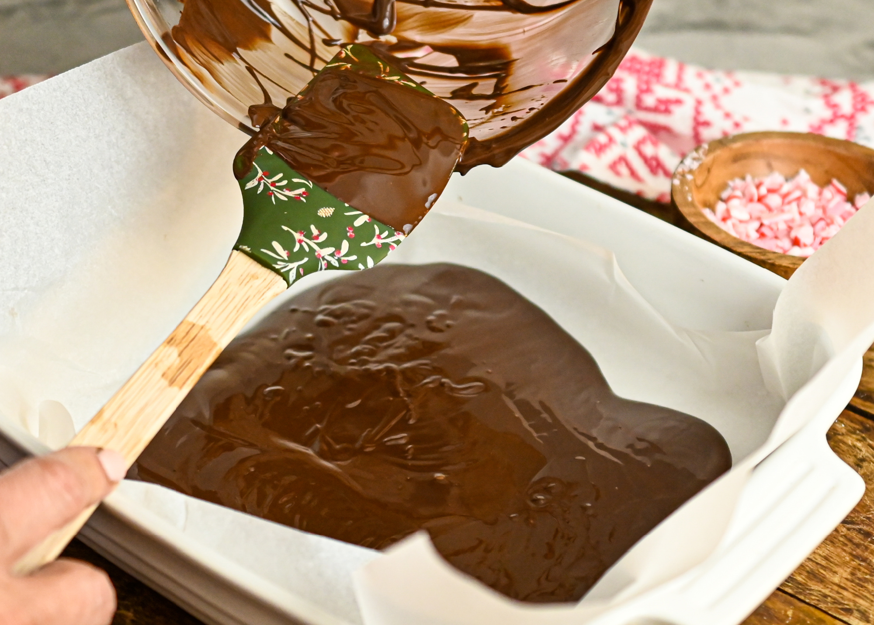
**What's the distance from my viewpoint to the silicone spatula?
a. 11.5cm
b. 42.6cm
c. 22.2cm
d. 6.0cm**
b

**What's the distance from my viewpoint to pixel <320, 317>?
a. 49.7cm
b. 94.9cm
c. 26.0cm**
a

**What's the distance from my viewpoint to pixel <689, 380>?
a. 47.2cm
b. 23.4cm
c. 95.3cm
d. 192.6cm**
a

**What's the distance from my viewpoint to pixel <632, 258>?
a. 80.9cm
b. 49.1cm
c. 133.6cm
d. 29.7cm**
b

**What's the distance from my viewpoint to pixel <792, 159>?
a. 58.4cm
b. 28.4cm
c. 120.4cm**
a

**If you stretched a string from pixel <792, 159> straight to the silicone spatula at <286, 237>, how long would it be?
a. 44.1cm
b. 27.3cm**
b

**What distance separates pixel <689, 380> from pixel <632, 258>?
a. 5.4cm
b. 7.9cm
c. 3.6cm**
a

